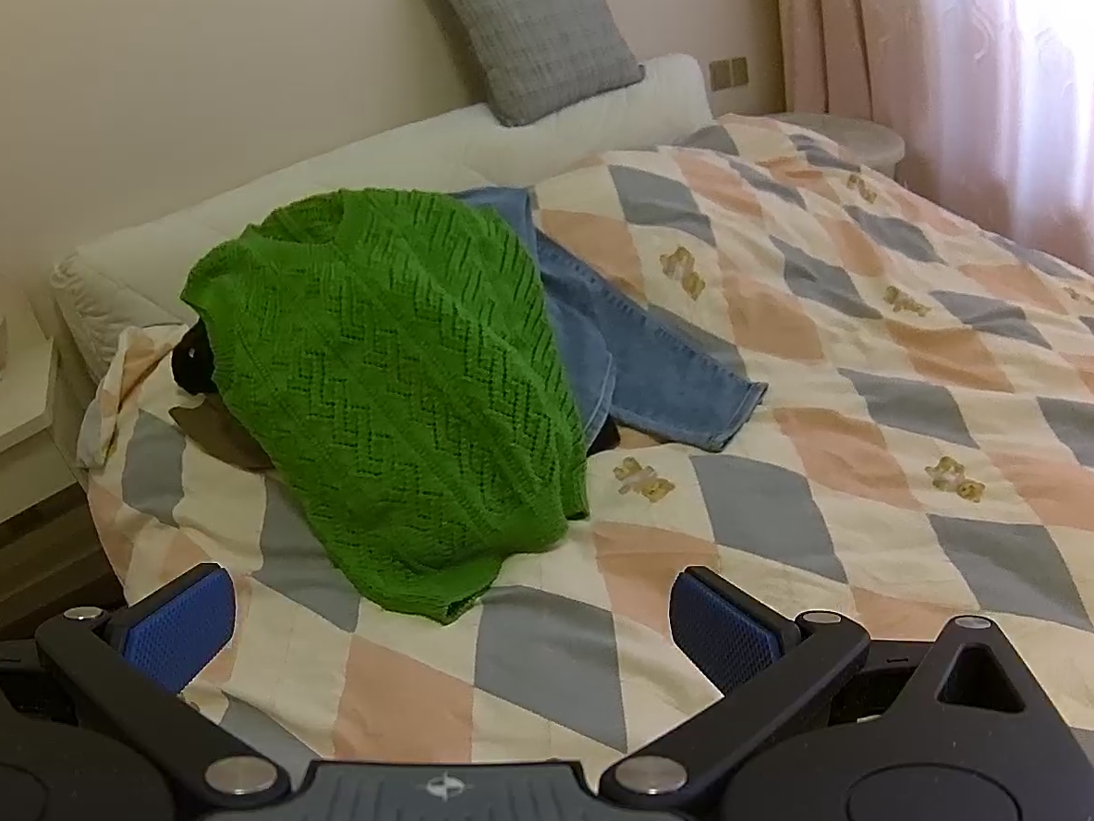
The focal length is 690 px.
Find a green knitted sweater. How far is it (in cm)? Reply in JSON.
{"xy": [397, 392], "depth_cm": 66.5}
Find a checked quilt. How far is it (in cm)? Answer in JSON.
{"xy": [917, 457], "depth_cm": 64.5}
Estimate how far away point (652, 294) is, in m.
0.896
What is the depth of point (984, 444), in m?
0.620
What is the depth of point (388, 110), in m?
1.392
